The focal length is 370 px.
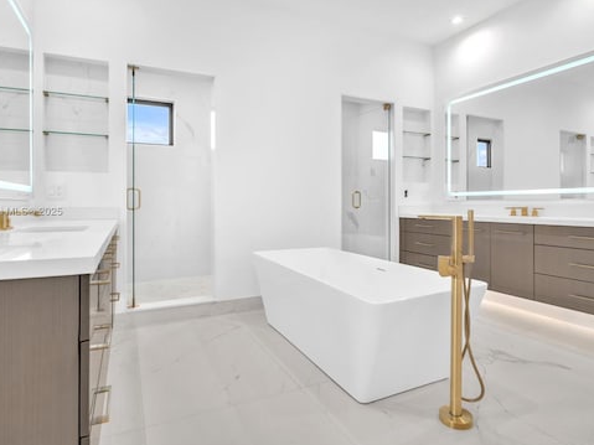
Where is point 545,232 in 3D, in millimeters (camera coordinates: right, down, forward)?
(1868, 73, 2784)

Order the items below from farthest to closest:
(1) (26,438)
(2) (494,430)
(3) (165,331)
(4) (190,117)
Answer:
(4) (190,117)
(3) (165,331)
(2) (494,430)
(1) (26,438)

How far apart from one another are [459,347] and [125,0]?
3.36m

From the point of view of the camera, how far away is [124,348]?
2.52m

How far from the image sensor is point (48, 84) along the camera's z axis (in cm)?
279

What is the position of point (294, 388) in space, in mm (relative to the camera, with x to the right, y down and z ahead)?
(-12, 869, 1975)

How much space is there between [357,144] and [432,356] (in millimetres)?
2658

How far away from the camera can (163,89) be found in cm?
398

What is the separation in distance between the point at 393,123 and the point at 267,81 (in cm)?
157

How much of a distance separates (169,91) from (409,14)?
8.62ft

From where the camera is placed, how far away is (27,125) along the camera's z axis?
8.13 feet

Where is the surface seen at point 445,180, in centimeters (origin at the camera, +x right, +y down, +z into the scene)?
(171, -49, 423)

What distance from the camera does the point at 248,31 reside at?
3349 mm

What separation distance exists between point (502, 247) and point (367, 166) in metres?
1.62

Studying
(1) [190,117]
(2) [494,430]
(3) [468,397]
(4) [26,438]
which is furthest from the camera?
(1) [190,117]

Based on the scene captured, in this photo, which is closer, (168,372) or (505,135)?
(168,372)

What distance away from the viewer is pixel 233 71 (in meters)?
3.28

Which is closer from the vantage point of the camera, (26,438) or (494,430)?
(26,438)

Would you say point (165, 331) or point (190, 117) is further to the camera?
point (190, 117)

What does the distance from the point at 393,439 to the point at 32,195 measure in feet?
9.02

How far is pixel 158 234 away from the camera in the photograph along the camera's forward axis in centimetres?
429

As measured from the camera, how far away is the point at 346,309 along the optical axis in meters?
1.82

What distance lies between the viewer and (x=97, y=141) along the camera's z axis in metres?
2.96
